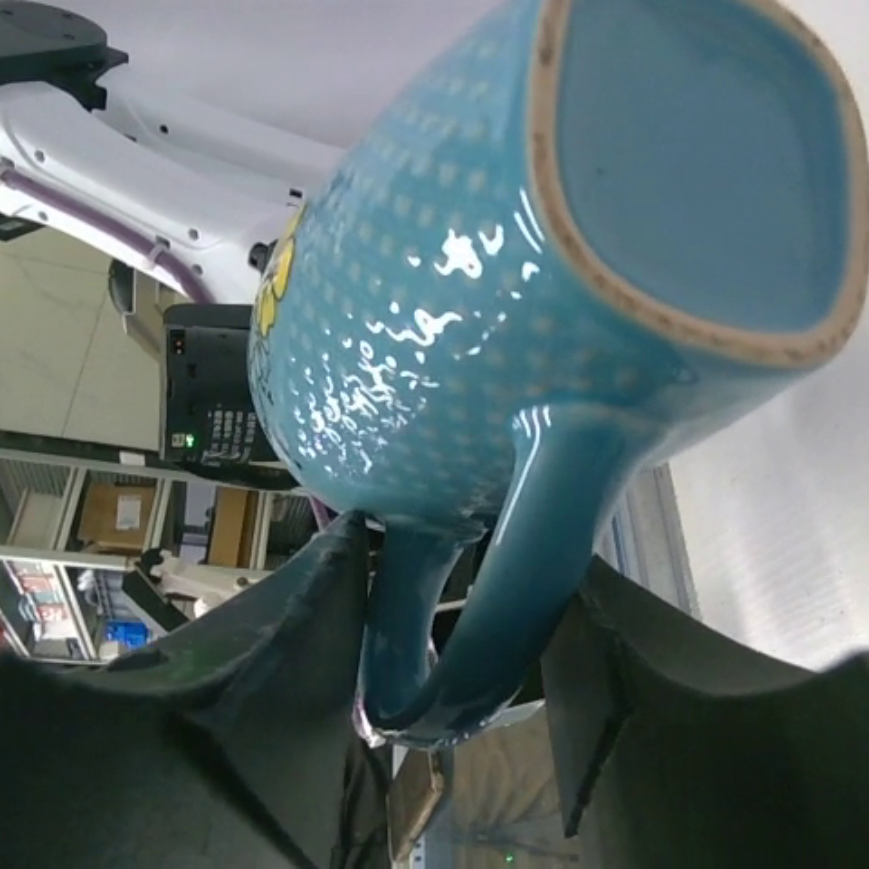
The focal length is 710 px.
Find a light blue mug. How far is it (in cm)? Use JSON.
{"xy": [592, 239], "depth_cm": 8.2}
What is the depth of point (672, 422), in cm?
9.4
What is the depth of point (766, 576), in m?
0.302
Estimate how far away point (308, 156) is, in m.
0.450
